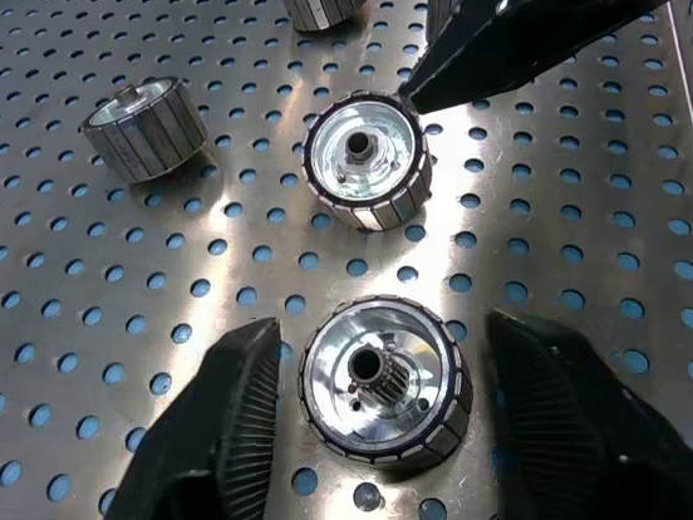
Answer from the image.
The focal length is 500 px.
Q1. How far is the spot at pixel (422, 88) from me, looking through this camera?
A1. 0.08 meters

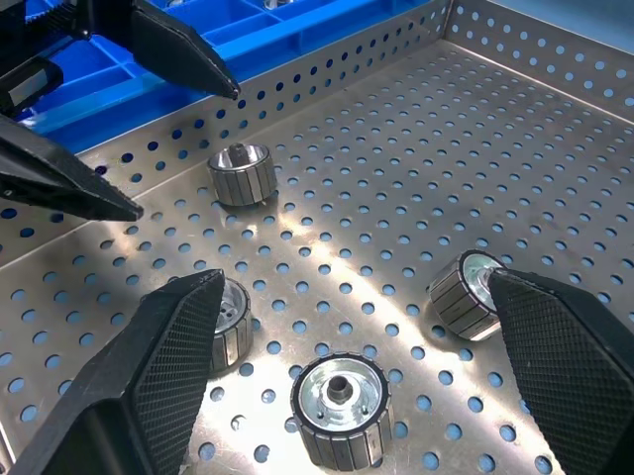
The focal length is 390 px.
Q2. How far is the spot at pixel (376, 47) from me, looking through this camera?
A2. 0.33 meters

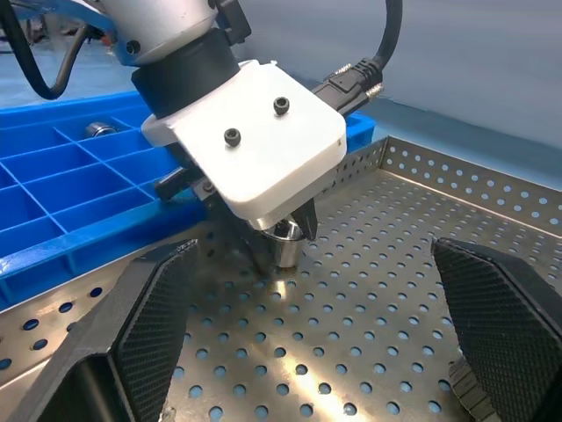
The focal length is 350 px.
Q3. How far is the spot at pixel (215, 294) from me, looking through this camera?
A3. 0.22 meters

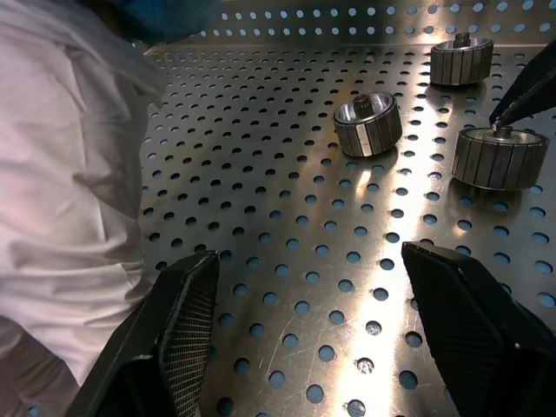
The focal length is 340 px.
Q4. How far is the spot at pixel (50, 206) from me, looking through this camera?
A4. 0.08 meters

